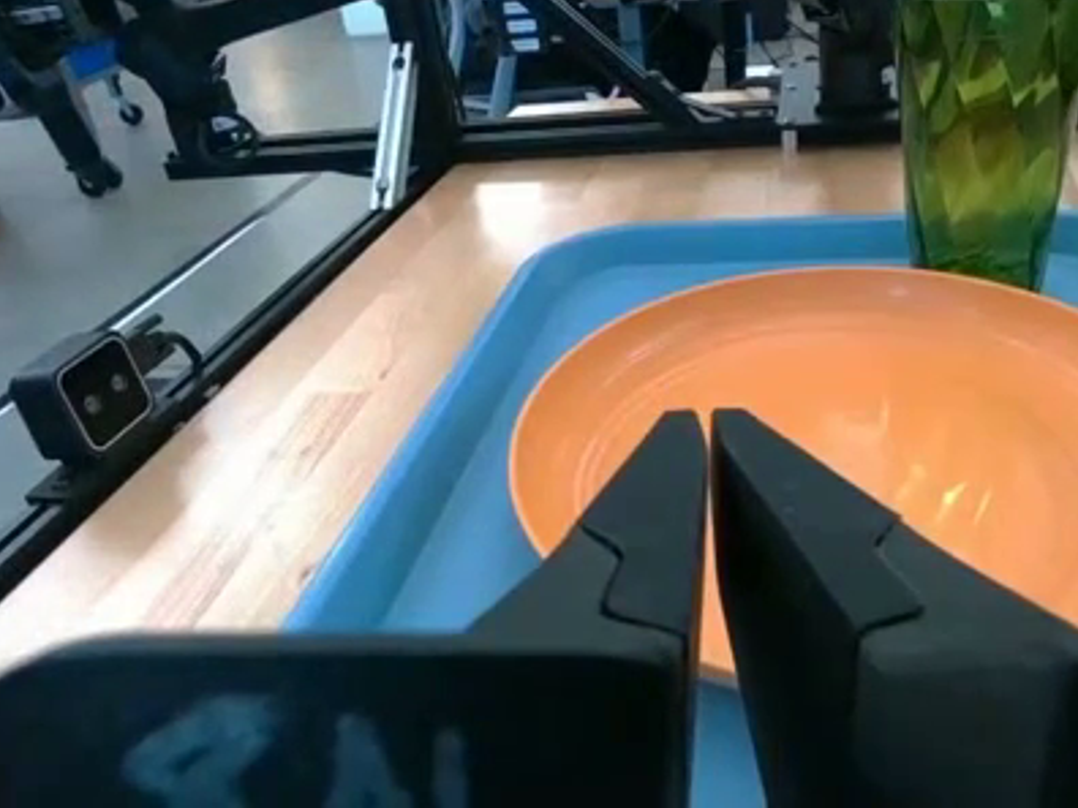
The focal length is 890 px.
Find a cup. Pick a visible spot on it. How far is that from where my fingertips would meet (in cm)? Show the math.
Where the fingertips would meet: pixel (709, 471), depth: about 10.9 cm
Cup: pixel (997, 20), depth: about 37.0 cm
Ahead = object depth - fingertip depth = 37.0 - 10.9 = 26.1 cm
Right of the fingertips: about 14.6 cm
Down from the fingertips: about -14.4 cm
Straight-line distance = sqrt(ahead^2 + right^2 + down^2) = sqrt(26.1^2 + 14.6^2 + (-14.4)^2) = 33.2 cm
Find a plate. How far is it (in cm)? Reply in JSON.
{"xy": [992, 409], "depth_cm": 35.7}
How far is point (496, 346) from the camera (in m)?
0.447
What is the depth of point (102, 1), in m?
0.761
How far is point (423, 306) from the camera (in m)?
0.539
